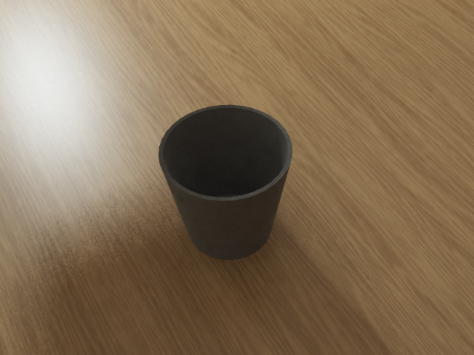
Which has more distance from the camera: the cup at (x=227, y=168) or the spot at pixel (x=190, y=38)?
The spot at pixel (x=190, y=38)
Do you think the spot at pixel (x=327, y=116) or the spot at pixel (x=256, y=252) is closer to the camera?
The spot at pixel (x=256, y=252)
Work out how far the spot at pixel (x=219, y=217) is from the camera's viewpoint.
About 19.4 inches
